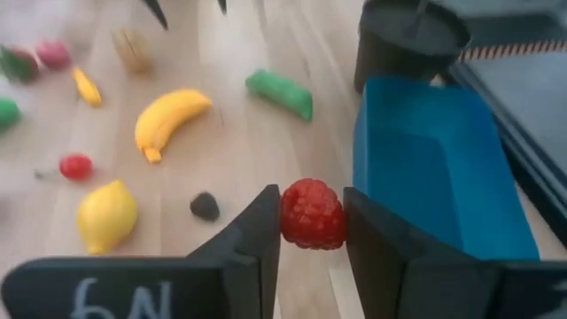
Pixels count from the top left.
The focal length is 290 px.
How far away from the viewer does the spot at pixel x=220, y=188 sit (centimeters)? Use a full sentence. In this image, the depth of the spot at pixel x=220, y=188 is roughly 29.2 centimeters.
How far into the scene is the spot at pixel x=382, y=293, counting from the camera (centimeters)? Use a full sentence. The depth of the spot at pixel x=382, y=293 is 7.1 centimeters.
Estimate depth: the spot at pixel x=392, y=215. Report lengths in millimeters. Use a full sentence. From the lens, the spot at pixel x=392, y=215 is about 80 millimeters away.
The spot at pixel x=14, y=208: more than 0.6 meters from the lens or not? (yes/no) no
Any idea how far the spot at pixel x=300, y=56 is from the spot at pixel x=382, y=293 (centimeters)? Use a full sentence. Measured in 3D, the distance from the spot at pixel x=300, y=56 to the spot at pixel x=382, y=293 is 39.6 centimeters.
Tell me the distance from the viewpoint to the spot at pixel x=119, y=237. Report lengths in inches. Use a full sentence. From the viewpoint of this photo, the spot at pixel x=119, y=237 is 9.1 inches away.
